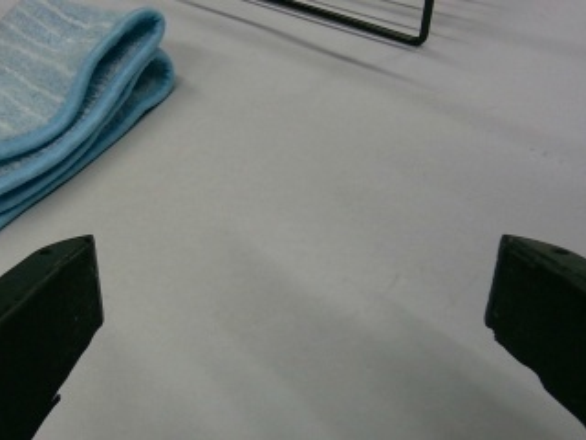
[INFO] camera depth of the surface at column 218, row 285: 14.6 centimetres
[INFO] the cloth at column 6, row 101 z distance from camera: 19.2 centimetres
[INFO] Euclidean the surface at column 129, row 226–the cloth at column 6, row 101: 10.4 centimetres
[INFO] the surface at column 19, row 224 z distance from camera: 17.4 centimetres
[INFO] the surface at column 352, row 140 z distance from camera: 18.1 centimetres
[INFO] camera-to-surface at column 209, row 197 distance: 17.1 centimetres
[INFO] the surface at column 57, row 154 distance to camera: 16.7 centimetres
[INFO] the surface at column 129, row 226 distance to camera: 16.7 centimetres
